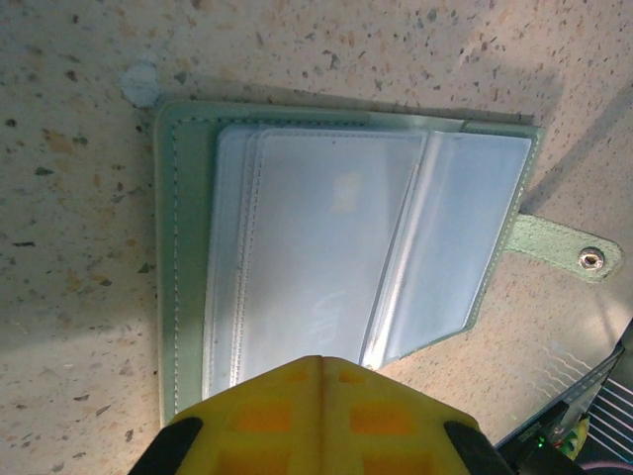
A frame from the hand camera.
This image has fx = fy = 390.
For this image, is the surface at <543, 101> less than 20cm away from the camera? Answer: yes
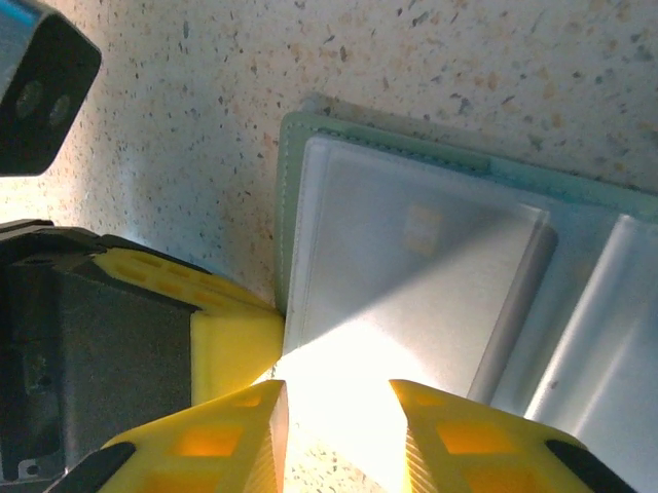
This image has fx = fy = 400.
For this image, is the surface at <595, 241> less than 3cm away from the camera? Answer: no
